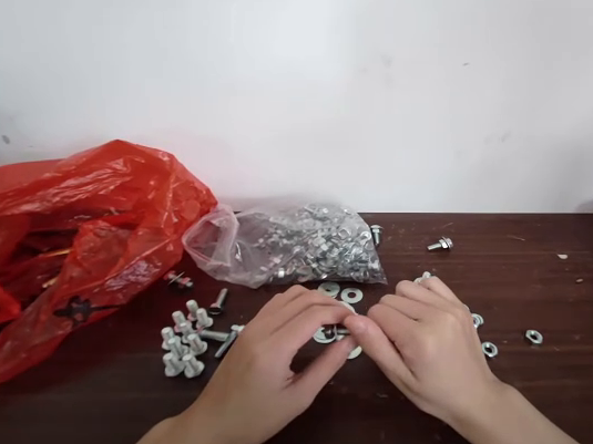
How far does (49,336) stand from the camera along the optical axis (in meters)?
0.340

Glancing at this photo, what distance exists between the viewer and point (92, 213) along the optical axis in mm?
521

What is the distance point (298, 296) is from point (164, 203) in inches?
6.56

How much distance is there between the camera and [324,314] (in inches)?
10.09

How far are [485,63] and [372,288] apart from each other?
32.7cm

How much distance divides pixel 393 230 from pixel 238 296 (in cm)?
20.1

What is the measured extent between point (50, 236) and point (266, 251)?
25.8cm

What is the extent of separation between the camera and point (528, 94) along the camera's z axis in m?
0.316

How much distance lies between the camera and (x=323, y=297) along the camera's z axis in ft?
0.898

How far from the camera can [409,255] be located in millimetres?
418

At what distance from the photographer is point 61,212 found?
20.35 inches

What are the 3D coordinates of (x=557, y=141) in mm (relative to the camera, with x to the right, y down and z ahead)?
(316, -124, 368)

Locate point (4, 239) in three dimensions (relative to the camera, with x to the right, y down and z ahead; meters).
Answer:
(-0.267, 0.014, 0.411)

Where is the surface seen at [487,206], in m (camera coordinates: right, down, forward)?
(0.260, -0.024, 0.454)

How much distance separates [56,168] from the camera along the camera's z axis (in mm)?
364

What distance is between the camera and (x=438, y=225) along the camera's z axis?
457mm

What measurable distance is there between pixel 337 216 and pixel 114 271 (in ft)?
0.694
